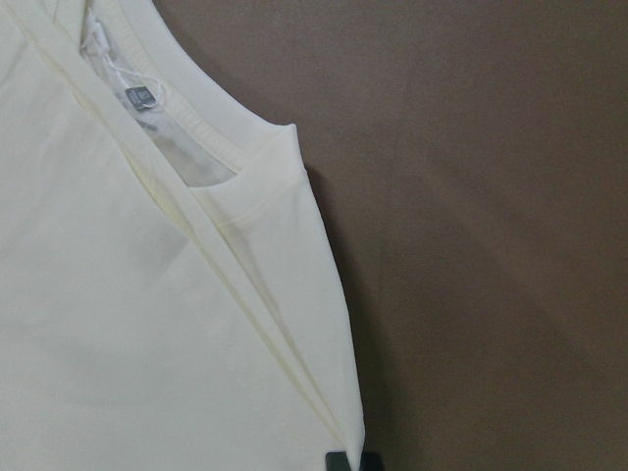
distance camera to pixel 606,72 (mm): 190
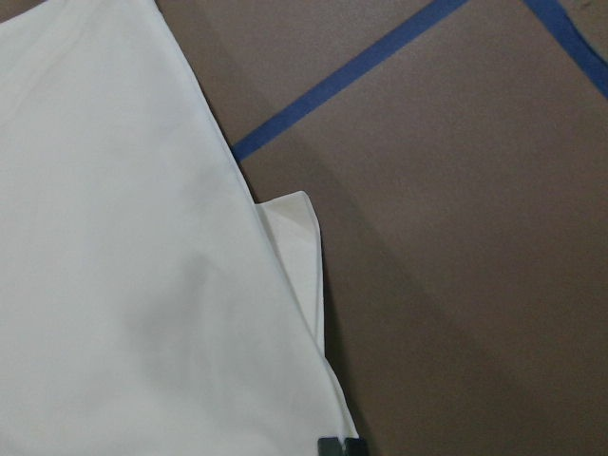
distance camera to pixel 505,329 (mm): 177
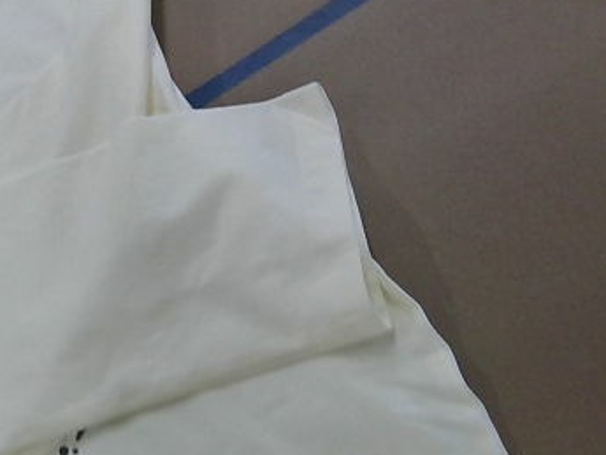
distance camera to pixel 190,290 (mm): 353
